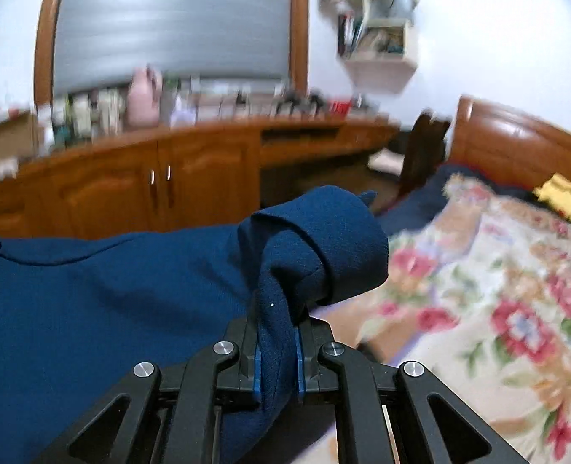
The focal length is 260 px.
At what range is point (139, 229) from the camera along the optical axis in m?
0.751

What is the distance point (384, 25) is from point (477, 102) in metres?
0.737

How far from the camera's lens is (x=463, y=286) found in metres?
0.451

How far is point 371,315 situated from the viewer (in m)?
0.387

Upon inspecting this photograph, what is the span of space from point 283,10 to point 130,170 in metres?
1.376

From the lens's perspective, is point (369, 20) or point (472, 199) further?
point (369, 20)

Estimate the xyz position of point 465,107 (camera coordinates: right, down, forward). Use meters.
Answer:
(1.067, -0.734, 1.148)

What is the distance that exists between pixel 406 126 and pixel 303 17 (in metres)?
0.987

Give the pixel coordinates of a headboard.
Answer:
(533, 155)

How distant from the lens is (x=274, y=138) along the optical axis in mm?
1050

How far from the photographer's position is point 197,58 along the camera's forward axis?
105.1 cm

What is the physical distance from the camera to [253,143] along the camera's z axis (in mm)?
940

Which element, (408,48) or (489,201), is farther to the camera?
(408,48)

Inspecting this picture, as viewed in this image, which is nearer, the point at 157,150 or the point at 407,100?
the point at 157,150

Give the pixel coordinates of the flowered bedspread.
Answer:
[511, 303]

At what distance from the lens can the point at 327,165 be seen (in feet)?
4.430

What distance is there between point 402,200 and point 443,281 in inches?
20.05

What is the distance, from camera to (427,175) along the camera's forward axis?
3.898 ft

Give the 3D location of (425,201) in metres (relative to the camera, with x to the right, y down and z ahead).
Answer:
(0.552, -0.120, 0.924)
